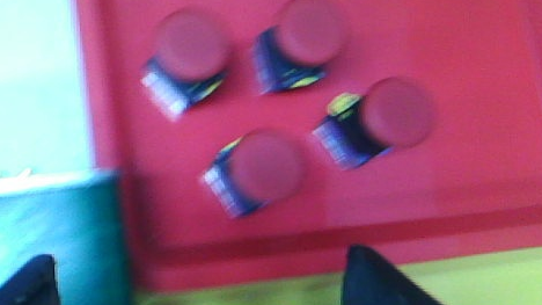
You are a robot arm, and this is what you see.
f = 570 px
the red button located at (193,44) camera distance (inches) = 11.3
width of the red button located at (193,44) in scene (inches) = 1.5
